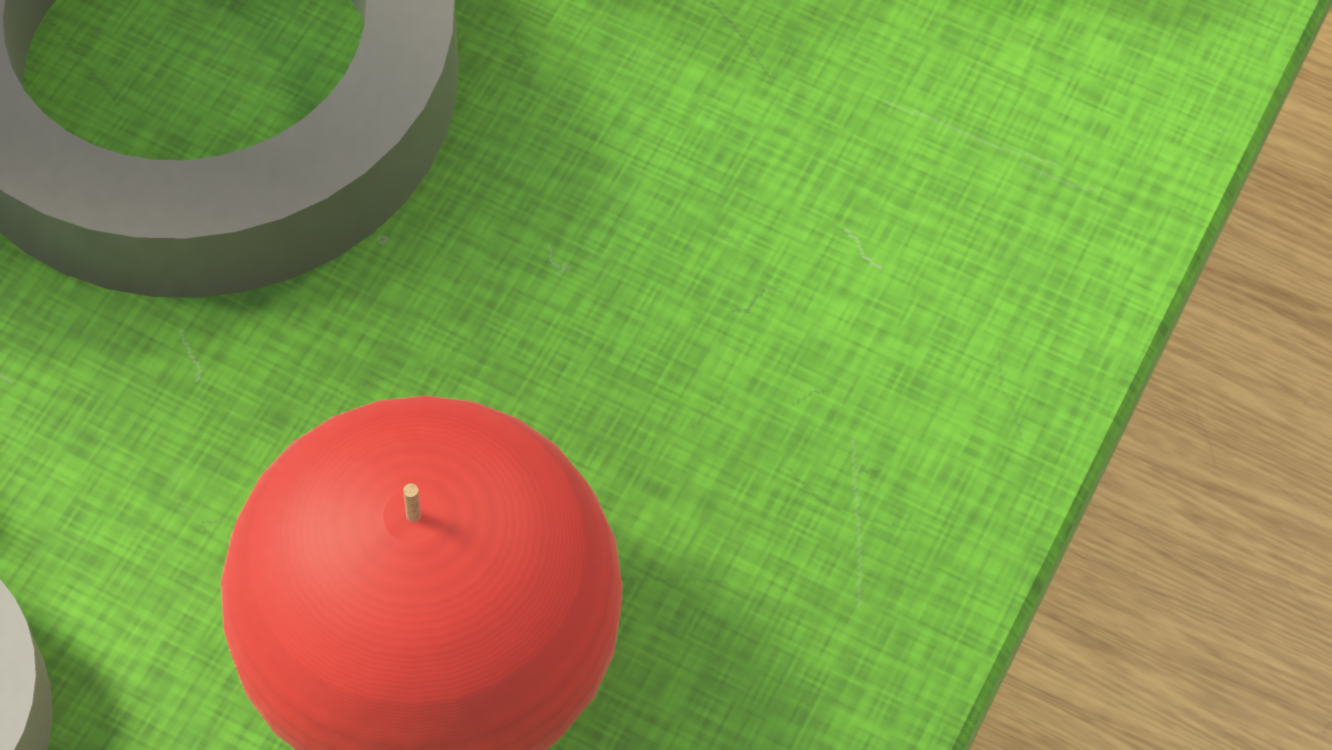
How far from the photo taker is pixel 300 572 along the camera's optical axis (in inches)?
18.87

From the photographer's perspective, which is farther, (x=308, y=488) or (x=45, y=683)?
(x=45, y=683)

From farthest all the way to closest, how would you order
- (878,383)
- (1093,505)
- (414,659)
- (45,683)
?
1. (1093,505)
2. (878,383)
3. (45,683)
4. (414,659)

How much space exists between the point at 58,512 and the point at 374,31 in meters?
0.12

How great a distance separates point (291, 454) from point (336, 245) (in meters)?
0.09

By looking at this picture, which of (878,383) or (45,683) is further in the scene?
(878,383)

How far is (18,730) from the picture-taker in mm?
510

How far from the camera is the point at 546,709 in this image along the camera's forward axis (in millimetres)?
489

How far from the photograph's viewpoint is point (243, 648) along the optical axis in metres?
0.49

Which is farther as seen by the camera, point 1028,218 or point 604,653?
point 1028,218

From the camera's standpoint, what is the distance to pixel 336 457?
0.49m

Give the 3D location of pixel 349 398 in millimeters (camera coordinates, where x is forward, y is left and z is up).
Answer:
(566, 65, -5)

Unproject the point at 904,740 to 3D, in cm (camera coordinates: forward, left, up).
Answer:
(53.4, -4.6, -7.1)

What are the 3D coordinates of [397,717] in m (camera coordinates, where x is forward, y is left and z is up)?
(0.478, 0.047, -0.059)

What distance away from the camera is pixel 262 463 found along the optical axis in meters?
0.56

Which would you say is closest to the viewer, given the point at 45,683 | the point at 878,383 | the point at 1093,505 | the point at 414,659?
the point at 414,659

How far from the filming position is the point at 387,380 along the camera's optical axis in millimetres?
568

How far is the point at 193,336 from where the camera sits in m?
0.57

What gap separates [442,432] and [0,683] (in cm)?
9.9

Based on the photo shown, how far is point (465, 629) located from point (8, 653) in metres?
0.10

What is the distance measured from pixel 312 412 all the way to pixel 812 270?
109 millimetres

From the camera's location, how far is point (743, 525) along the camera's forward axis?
1.820ft

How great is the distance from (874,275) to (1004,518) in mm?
61
